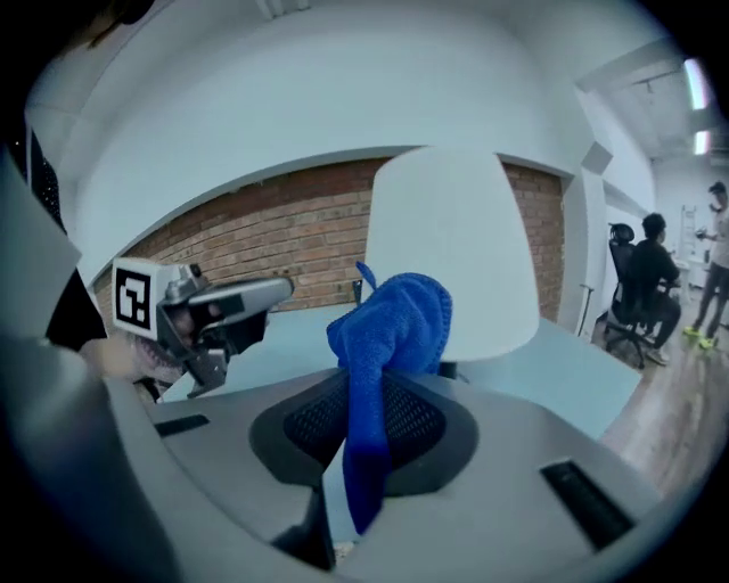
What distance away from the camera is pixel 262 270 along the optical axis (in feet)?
2.670

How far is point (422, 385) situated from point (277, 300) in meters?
0.159

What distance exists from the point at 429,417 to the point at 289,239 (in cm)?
87.3

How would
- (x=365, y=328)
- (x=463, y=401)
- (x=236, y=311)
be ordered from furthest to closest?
(x=236, y=311) > (x=365, y=328) > (x=463, y=401)

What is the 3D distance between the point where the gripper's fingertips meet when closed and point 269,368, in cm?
46.5

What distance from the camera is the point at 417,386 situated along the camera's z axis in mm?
78

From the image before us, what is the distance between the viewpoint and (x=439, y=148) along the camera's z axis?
112mm

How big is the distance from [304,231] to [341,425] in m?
0.820

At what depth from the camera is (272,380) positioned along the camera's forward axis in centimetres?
38.4

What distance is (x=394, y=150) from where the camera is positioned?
616 mm

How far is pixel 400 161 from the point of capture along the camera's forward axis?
0.423 ft

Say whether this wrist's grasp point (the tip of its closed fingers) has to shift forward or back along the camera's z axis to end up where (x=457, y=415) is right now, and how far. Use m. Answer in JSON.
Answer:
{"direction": "back", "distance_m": 0.055}

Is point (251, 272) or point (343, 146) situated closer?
point (343, 146)

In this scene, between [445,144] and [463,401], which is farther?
[445,144]

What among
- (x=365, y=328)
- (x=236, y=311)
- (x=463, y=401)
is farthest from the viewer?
(x=236, y=311)

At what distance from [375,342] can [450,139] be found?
893 millimetres

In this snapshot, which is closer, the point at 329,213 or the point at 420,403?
the point at 420,403

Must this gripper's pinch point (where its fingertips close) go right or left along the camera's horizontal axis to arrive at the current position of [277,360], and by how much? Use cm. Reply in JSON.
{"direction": "left", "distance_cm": 26.8}

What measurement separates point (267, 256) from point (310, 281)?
0.859 feet

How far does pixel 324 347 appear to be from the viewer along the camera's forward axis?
51.3 centimetres

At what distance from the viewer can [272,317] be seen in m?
0.812

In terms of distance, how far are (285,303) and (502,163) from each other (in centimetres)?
144.9

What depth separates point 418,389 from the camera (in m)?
0.075

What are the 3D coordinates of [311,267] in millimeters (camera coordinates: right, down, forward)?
(-272, -96, 819)

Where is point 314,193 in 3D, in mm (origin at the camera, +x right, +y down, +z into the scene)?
(-243, -439, 732)

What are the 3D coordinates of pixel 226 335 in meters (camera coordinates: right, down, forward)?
(-0.171, 0.059, 0.171)

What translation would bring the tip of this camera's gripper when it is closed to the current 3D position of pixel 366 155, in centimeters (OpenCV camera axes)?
(0.4, -62.0, 53.1)
